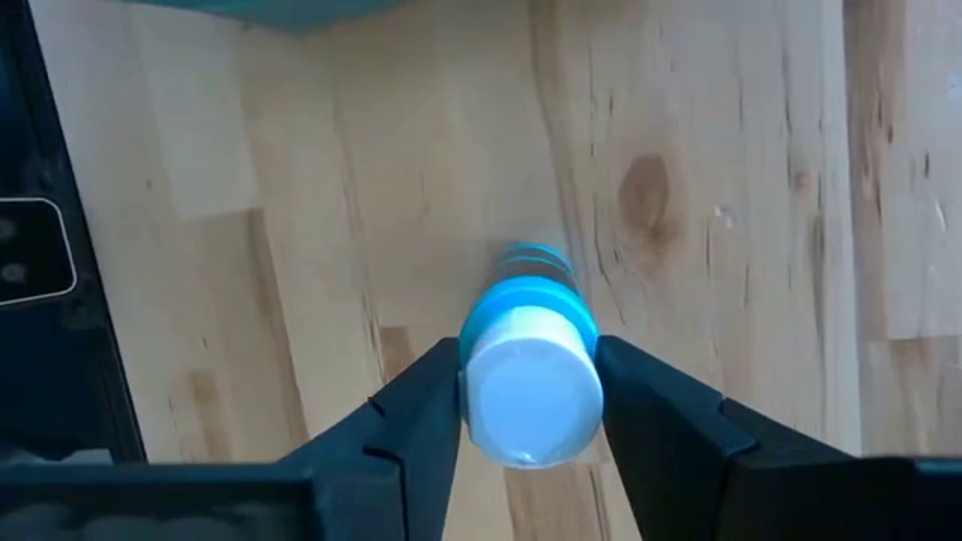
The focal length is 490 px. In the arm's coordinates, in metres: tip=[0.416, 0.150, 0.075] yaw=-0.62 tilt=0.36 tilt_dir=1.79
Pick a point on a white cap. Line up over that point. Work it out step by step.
White cap: at (532, 383)
Spot straight below the gripper: (537, 353)
Offset right in the image: about 0.002 m
Offset up in the image: about 0.002 m
Image right, in the arm's axes = (cos(yaw), sin(yaw)) = (cos(-0.62), sin(-0.62)) = (0.814, -0.581)
Image up, in the arm's axes = (-sin(yaw), cos(yaw)) = (0.581, 0.814)
Move = offset right * image right + offset up * image up = 0.002 * (0.814, -0.581) + 0.002 * (0.581, 0.814) = (0.003, 0.000) m
Goal = tip + move = (0.416, 0.150) + (0.003, 0.000) = (0.419, 0.150) m
Length of the move = sqrt(0.003^2 + 0.000^2) = 0.003 m
Lined up before the move (within 0.02 m)? 0.003 < 0.02, so yes
